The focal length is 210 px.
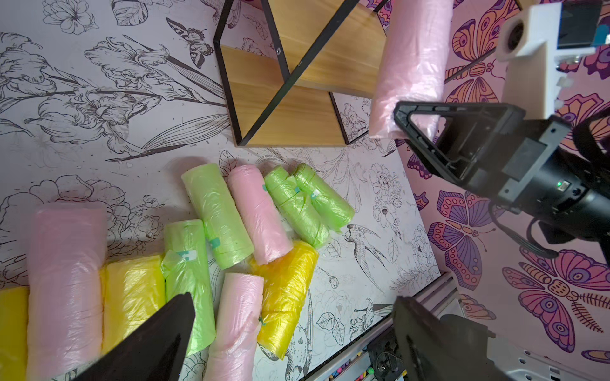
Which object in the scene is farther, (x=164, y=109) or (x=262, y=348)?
(x=164, y=109)

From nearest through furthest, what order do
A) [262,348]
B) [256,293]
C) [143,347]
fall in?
1. [143,347]
2. [256,293]
3. [262,348]

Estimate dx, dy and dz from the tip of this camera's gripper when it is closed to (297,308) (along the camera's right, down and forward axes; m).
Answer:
(0.003, 0.109, 0.203)

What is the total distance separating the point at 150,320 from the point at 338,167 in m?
0.468

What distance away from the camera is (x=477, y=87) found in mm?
563

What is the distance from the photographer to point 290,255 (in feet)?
1.069

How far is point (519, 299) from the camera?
52.3 centimetres

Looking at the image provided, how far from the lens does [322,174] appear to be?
0.473 m

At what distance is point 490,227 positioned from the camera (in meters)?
0.558

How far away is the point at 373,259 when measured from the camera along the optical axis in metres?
0.480

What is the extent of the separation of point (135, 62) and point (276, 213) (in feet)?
0.999

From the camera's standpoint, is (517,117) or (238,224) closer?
(517,117)

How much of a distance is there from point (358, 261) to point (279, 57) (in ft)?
1.262

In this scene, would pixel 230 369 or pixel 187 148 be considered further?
pixel 187 148

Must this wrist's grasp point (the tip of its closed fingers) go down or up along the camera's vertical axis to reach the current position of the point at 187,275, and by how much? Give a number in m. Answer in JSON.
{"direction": "down", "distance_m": 0.041}

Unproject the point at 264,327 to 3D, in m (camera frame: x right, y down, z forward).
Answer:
(-0.039, 0.168, 0.273)

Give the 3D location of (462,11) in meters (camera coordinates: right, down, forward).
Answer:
(0.455, -0.445, 0.579)

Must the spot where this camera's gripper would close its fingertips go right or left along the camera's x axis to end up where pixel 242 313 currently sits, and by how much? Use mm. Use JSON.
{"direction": "left", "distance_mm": 63}

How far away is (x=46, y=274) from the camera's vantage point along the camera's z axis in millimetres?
186

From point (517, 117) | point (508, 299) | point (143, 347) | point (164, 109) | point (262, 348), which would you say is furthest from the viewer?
point (508, 299)

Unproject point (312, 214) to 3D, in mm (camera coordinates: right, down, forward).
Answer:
(28, 43, 359)

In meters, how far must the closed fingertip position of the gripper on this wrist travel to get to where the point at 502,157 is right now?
0.190

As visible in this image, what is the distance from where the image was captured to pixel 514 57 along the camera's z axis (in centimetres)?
18.2

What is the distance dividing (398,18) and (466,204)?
0.585 metres

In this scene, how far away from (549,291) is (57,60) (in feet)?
3.213

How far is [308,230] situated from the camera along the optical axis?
35.7cm

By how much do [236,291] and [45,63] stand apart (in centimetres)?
35.6
